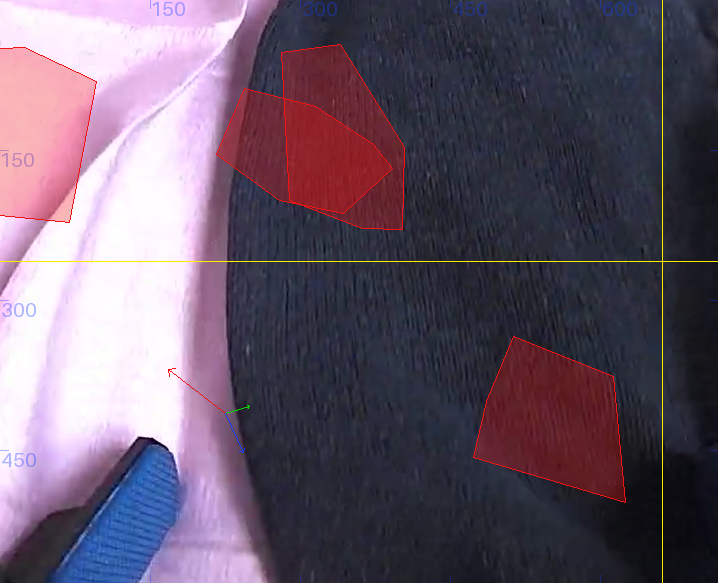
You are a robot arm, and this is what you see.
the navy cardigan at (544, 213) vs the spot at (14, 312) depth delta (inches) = 0.9
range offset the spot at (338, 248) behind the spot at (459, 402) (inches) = 0.9
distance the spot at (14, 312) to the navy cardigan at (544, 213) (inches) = 4.2
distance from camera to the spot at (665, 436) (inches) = 3.9
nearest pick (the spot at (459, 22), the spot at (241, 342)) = spot at (241, 342)
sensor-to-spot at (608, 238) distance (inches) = 4.8
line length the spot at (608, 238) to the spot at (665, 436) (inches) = 1.7
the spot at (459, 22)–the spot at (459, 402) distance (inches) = 4.4
